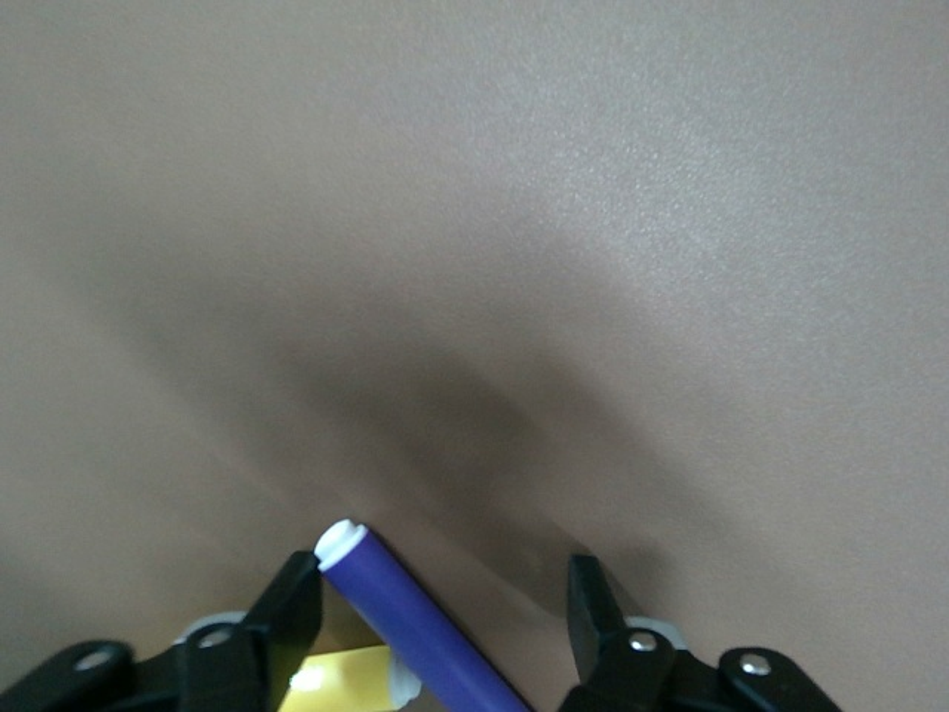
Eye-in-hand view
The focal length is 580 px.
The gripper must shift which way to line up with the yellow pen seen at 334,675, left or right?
left
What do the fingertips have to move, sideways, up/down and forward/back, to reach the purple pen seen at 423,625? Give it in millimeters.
left 4 / down 3 / back 18
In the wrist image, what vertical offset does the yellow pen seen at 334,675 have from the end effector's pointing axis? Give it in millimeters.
down 20
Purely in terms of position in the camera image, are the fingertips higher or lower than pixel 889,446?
lower
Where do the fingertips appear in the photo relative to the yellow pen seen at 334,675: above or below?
above
